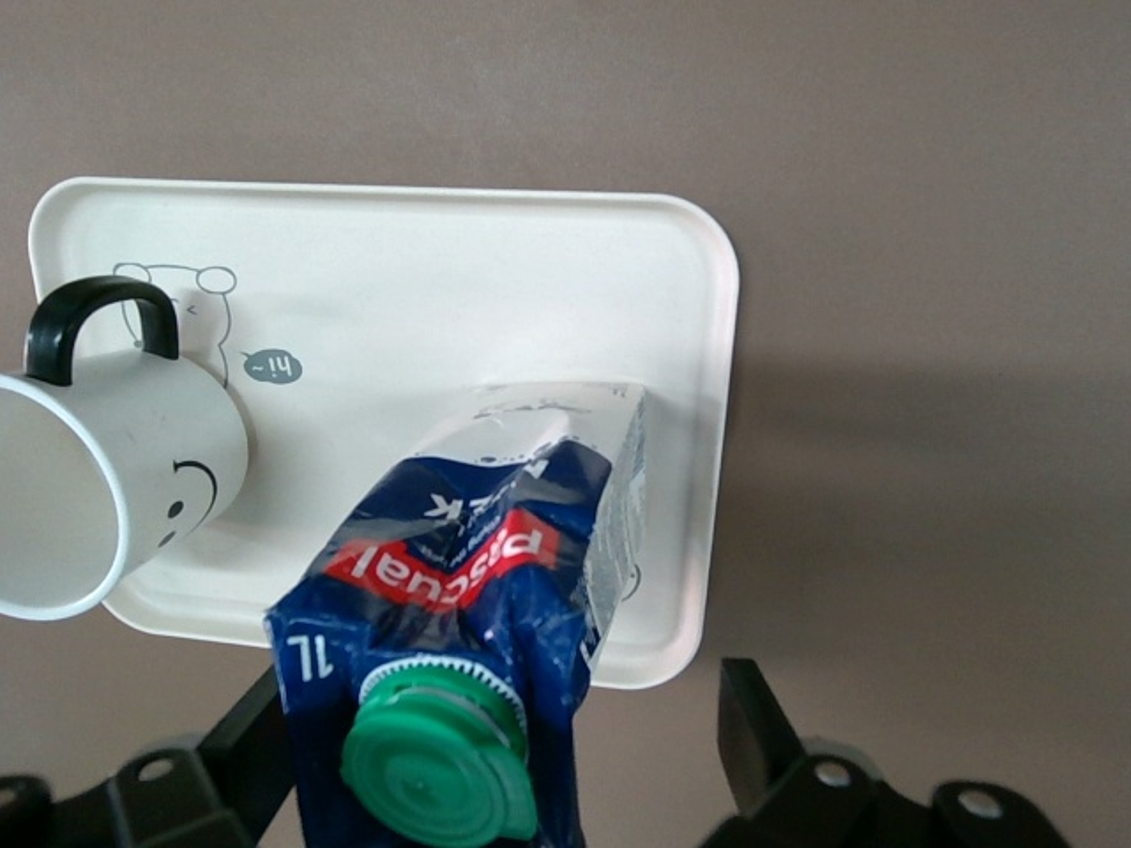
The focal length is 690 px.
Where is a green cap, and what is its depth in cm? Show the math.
Pixel: (433, 758)
Edge pixels: (341, 771), (525, 745)
Apparent span = √((525 − 341)² + (771 − 745)²) = 186 px
Physical span ≈ 3.2 cm
Distance from the camera = focal length × physical span / apparent span = 690 × 3.2 / 186 = 11.9 cm
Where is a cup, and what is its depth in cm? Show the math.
Pixel: (124, 454)
Edge pixels: (123, 278), (123, 575)
Apparent span = 575 − 278 = 297 px
Physical span ≈ 11.3 cm
Distance from the camera = focal length × physical span / apparent span = 690 × 11.3 / 297 = 26.3 cm
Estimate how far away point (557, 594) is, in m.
0.115
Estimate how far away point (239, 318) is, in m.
0.305
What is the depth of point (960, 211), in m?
0.258
